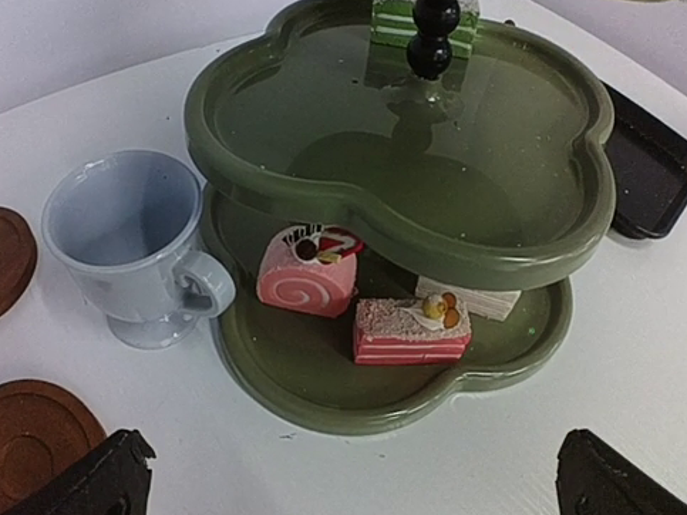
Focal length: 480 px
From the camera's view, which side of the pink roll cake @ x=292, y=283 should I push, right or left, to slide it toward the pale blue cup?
Right.

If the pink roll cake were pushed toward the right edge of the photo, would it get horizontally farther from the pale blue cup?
Yes.

